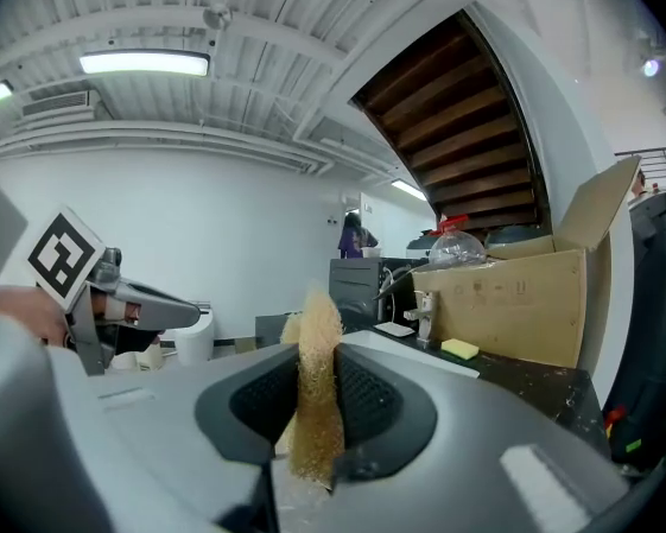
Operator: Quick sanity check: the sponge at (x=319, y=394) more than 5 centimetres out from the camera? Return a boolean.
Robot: True
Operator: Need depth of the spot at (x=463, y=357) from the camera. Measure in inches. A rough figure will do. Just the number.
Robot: 16
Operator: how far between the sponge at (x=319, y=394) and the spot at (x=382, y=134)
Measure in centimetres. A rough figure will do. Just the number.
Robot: 216
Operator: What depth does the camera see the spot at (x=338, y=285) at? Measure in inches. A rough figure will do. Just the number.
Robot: 51
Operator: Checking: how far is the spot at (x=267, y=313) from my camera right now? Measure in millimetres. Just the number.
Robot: 2316
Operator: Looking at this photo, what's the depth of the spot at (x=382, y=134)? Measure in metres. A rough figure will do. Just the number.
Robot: 1.59
